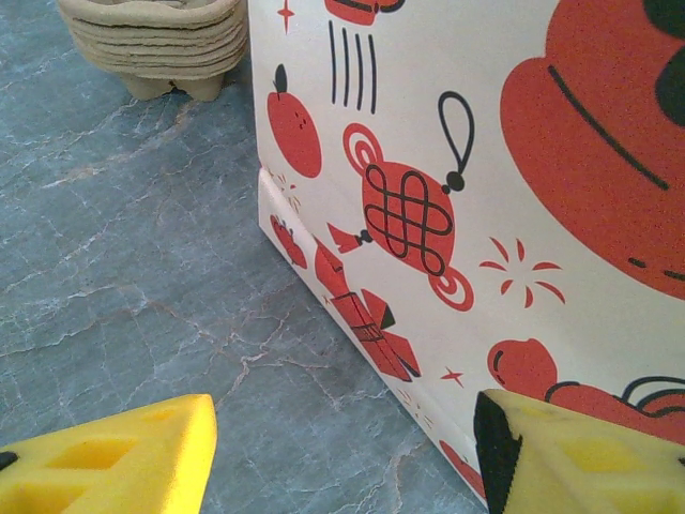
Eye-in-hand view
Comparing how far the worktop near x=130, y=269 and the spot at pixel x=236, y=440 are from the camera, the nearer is the spot at pixel x=236, y=440.
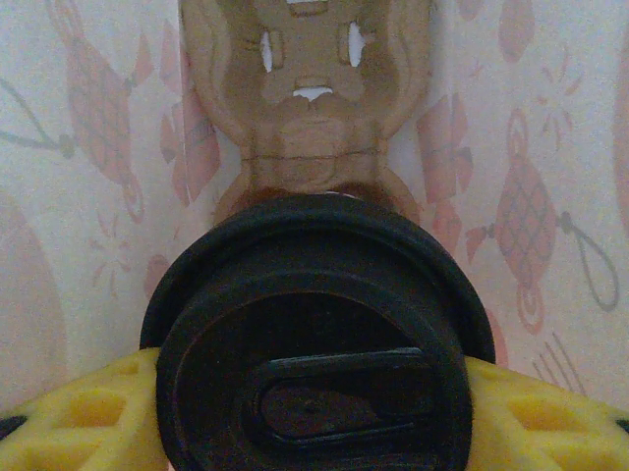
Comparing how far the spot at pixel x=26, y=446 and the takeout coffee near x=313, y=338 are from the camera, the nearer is the spot at pixel x=26, y=446.
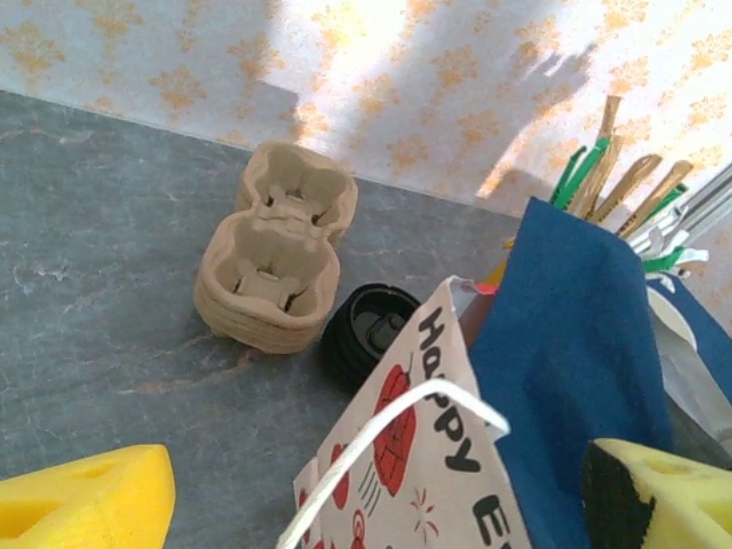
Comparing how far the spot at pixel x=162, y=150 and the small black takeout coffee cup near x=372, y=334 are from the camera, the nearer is the small black takeout coffee cup near x=372, y=334.
